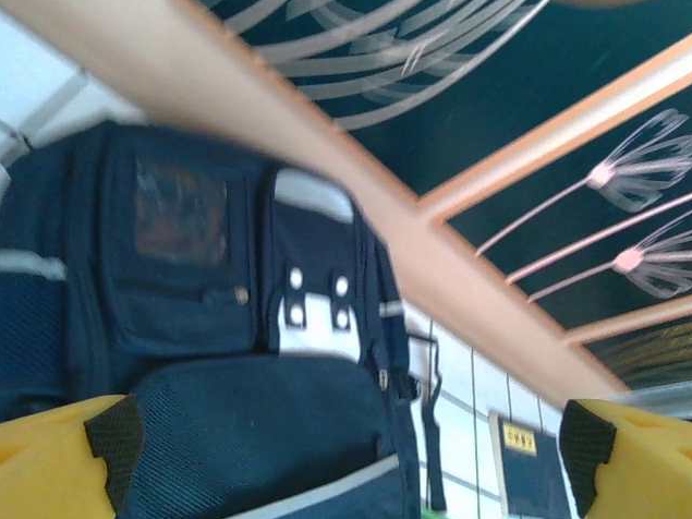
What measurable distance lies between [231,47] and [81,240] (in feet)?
0.72

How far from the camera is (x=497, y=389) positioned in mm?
673

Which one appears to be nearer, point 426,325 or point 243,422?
point 243,422

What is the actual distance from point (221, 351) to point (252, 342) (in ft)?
0.10

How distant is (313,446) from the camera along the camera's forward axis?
0.32m

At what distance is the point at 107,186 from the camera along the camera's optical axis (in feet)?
0.96

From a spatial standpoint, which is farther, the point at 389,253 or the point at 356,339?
the point at 389,253

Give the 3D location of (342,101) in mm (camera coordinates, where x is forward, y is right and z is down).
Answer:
(415, -3, -152)

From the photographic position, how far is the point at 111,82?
40.8 cm

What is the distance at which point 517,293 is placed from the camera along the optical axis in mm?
599

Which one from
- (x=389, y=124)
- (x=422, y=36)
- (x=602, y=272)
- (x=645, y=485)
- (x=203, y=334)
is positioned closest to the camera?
(x=645, y=485)

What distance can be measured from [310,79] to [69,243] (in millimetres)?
249

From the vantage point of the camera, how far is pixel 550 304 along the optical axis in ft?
2.01

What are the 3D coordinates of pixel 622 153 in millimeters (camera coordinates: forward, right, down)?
(417, 269, -103)

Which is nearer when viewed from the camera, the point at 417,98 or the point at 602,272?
the point at 417,98

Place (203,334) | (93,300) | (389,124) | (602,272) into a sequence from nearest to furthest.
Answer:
(93,300) → (203,334) → (389,124) → (602,272)

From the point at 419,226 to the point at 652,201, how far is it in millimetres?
247

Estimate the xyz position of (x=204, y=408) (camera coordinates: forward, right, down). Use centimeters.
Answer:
(27.7, -9.2, 9.6)

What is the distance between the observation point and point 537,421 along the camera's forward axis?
2.376 ft

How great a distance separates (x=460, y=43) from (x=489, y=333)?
44.6 centimetres

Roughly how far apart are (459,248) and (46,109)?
1.471ft

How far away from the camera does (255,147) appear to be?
457 millimetres

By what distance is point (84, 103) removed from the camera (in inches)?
14.94
